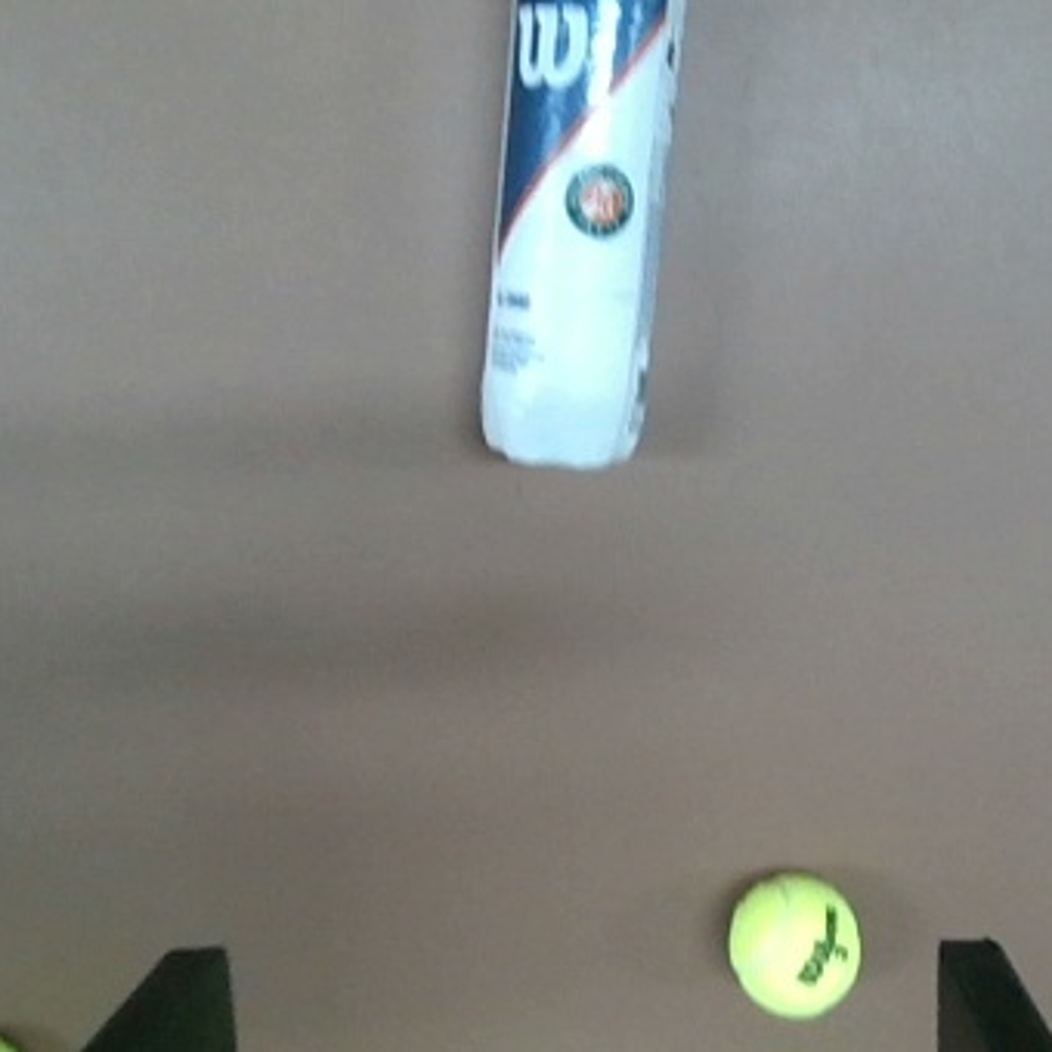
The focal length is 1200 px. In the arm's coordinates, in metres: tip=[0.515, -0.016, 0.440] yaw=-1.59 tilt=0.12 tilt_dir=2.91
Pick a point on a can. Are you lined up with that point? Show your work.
Can: pixel (601, 17)
Going straight down, the gripper lands at: (657, 442)
Error right in the picture ≈ -0.020 m
Error up in the picture ≈ 0.186 m
Picture right, in the arm's axes = (cos(yaw), sin(yaw)) = (cos(-1.59), sin(-1.59)) = (-0.019, -1.000)
Picture up, in the arm's axes = (-sin(yaw), cos(yaw)) = (1.000, -0.019)
Move = error right * picture right + error up * picture up = -0.020 * (-0.019, -1.000) + 0.186 * (1.000, -0.019) = (0.186, 0.016) m
Goal = tip + move = (0.515, -0.016) + (0.186, 0.016) = (0.701, 0.000) m
Length of the move = sqrt(0.186^2 + 0.016^2) = 0.187 m
Lined up (within 0.02 m)? 0.187 >= 0.02, so no
